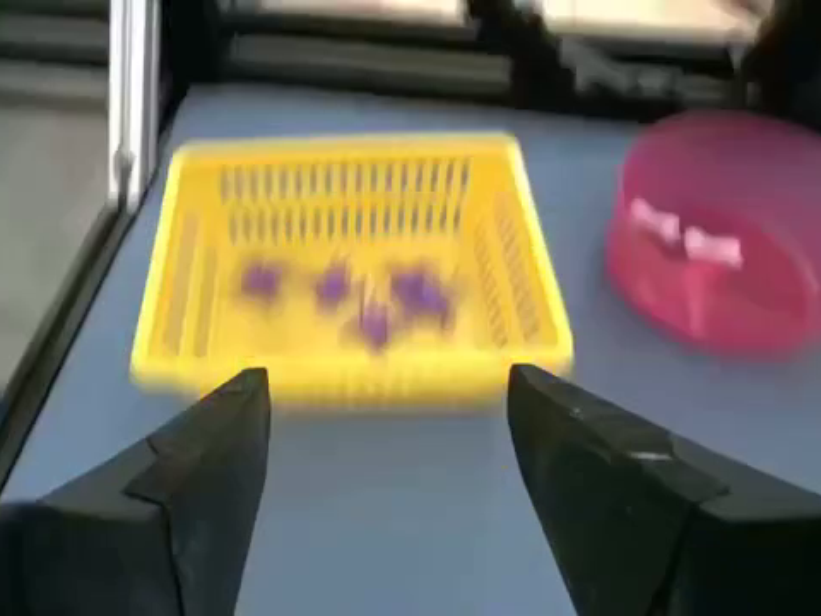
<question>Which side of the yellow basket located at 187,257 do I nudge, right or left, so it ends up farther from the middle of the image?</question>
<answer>right</answer>
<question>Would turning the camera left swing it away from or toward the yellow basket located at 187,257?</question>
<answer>toward</answer>
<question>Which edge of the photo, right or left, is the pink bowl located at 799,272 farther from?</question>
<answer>left</answer>
